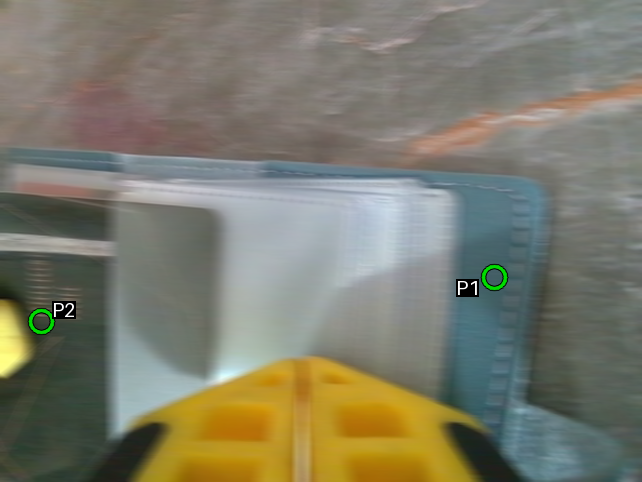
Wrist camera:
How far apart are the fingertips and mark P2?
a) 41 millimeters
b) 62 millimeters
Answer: b)
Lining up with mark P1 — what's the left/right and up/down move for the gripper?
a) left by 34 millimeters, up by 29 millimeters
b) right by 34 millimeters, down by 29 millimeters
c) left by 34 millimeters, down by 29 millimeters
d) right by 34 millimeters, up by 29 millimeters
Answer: d)
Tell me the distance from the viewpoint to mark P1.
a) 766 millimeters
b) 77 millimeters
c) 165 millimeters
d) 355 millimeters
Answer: b)
